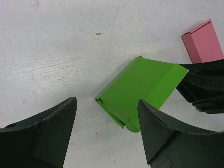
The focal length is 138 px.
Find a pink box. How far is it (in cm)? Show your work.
Location: (203, 42)
Edge pixels: (187, 49), (218, 38)
Span in pixels = √((218 − 187)² + (49 − 38)²) = 33 px
Physical span ≈ 9.0 cm
Depth = focal length × physical span / span in pixels = 138 × 9.0 / 33 = 37.6 cm
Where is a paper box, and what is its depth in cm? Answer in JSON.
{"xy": [140, 88], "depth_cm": 22.1}
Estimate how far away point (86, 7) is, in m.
0.280
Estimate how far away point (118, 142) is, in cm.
30.4
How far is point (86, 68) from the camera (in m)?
0.281
